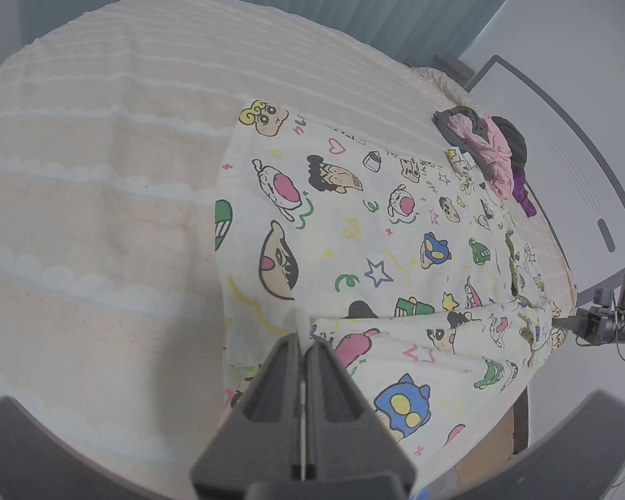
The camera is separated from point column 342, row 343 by 10.7 centimetres.
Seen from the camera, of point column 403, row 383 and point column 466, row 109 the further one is point column 466, row 109.
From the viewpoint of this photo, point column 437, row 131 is 44.8 centimetres away.
